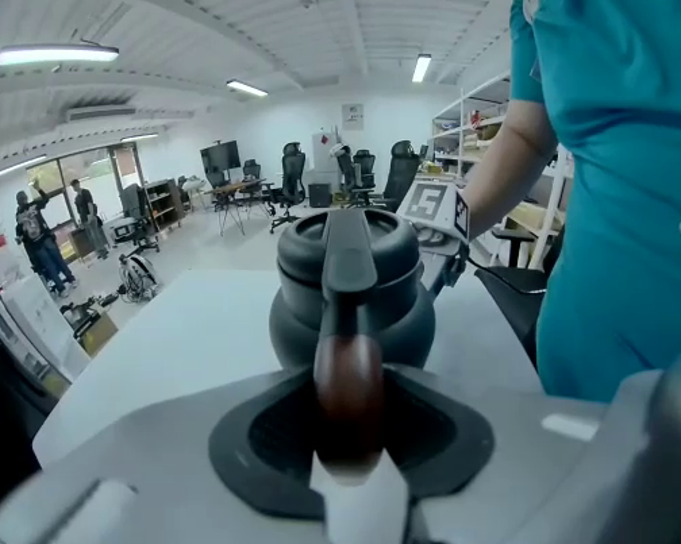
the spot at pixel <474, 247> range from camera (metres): 2.222
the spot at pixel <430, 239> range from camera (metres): 0.256
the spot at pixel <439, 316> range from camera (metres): 0.349
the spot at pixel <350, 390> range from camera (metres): 0.074
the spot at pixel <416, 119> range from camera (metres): 3.524
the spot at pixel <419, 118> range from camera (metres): 3.498
